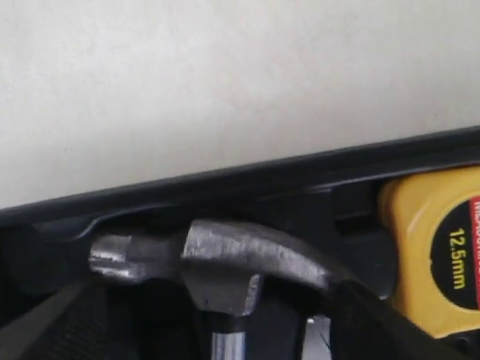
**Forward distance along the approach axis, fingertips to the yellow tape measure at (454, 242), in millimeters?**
38 millimeters.

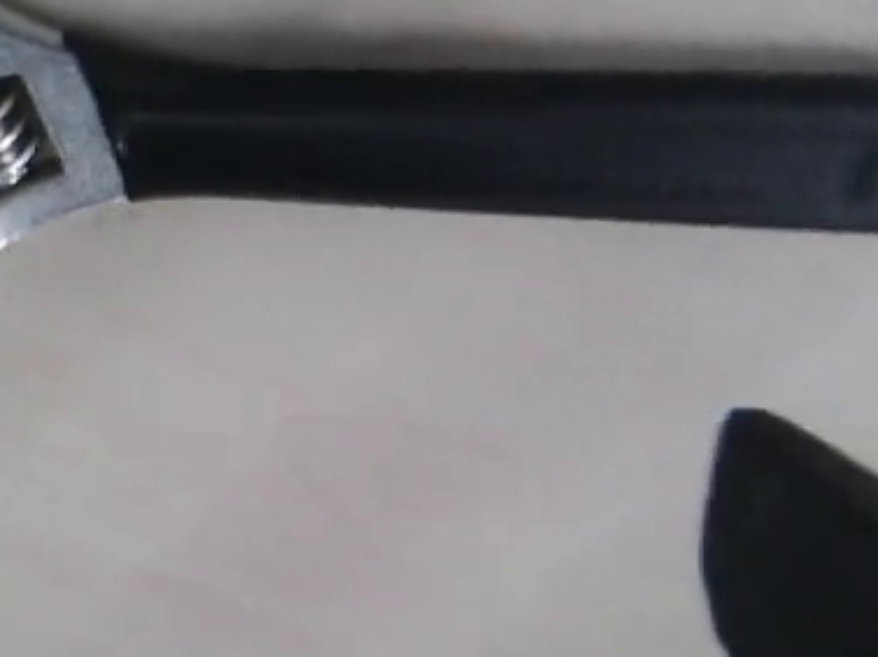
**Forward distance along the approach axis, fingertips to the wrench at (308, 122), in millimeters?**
44 millimeters.

